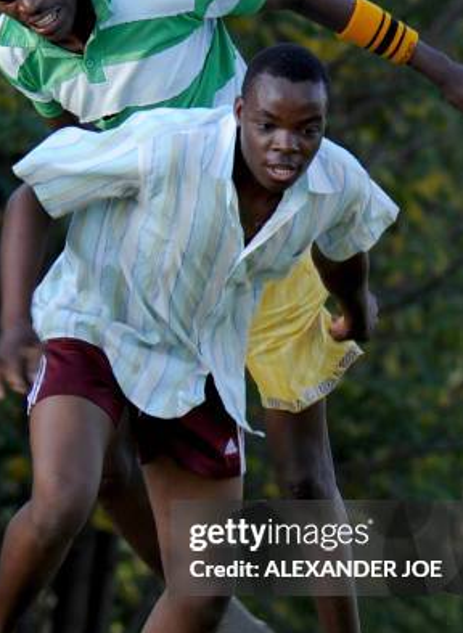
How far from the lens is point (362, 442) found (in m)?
25.0

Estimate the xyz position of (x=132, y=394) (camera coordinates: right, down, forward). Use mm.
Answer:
(-248, 196, 10271)

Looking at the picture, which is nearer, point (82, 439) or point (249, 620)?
point (82, 439)

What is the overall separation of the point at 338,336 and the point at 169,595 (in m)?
1.58

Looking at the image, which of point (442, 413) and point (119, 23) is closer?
point (119, 23)

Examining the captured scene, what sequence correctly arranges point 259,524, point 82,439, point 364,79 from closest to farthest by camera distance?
point 82,439 < point 259,524 < point 364,79

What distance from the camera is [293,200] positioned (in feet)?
34.1

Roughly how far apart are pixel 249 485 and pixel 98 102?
38.6 feet

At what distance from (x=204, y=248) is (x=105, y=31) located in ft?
3.36

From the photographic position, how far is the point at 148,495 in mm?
11008

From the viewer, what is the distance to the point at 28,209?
10441mm

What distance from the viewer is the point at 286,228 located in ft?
34.2

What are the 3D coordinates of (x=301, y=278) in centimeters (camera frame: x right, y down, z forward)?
(20, -11, 1175)

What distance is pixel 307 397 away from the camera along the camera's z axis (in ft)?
38.6

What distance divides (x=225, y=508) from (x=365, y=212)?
920 millimetres

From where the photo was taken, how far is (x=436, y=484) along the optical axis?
25.2m

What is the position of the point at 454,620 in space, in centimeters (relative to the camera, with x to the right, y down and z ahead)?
(142, 194, 2596)

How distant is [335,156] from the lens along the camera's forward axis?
35.1 ft

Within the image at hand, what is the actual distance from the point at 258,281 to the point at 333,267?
54 centimetres

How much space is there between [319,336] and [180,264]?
5.33 ft

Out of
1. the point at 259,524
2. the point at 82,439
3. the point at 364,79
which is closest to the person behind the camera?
the point at 82,439

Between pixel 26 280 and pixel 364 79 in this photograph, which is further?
pixel 364 79

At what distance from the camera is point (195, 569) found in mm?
10514
